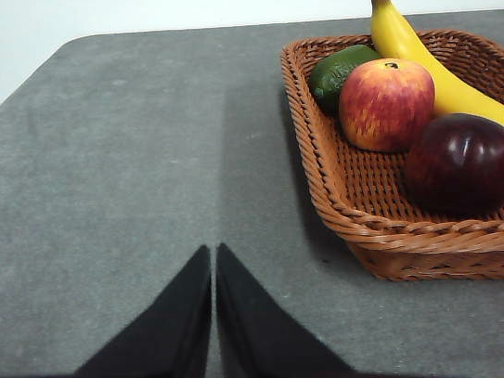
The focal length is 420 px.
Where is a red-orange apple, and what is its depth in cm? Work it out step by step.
Pixel: (387, 94)
Endpoints: (386, 58), (386, 151)
Span in pixels = 151 - 58 = 93 px
Real span ≈ 7.2 cm
Depth = focal length · real span / span in pixels = 420 · 7.2 / 93 = 32.5 cm
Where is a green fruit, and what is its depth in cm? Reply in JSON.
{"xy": [329, 73], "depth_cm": 37.2}
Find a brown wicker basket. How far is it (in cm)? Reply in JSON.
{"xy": [404, 242], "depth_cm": 19.9}
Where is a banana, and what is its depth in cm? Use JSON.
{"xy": [395, 39], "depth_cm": 37.7}
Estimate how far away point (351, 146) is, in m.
0.35
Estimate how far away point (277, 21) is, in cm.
69.9
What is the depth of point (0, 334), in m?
0.24
